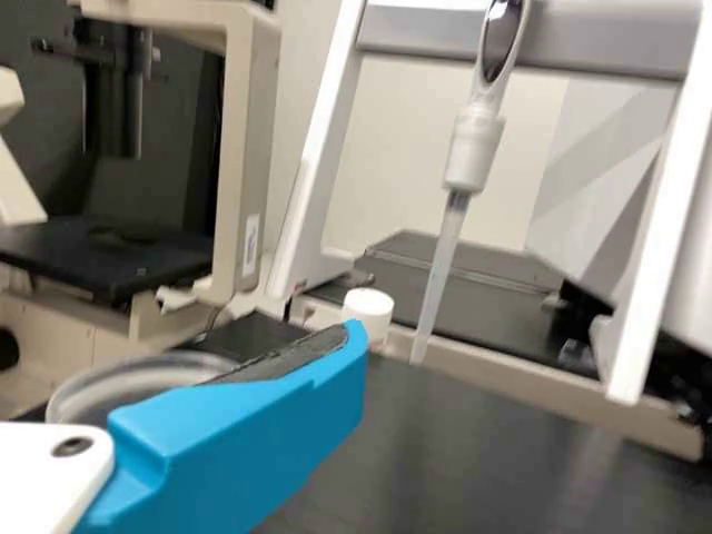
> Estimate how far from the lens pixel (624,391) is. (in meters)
That's 0.349 meters.
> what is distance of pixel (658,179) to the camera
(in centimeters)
Somewhere near 35.3 centimeters.
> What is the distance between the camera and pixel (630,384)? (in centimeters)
About 34.8 centimeters.
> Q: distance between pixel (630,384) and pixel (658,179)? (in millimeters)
Roughly 144 millimeters.
